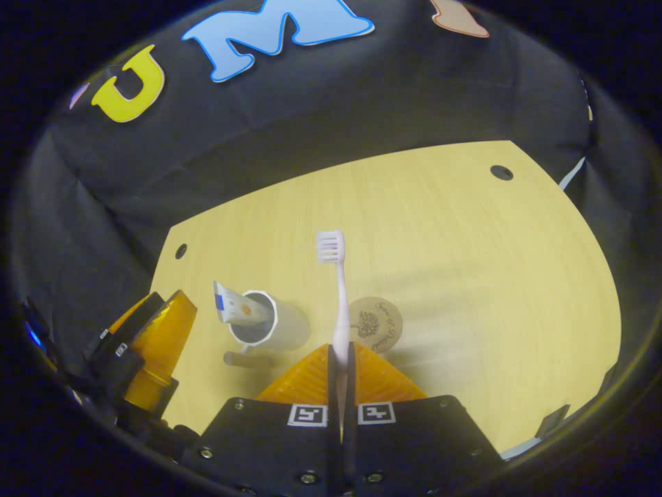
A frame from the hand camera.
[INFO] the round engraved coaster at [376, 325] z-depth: 33 centimeters
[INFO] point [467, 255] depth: 33 centimeters
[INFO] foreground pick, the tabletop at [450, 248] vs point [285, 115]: The tabletop at [450, 248]
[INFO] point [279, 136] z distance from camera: 47 centimeters
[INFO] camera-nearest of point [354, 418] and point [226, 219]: Point [354, 418]
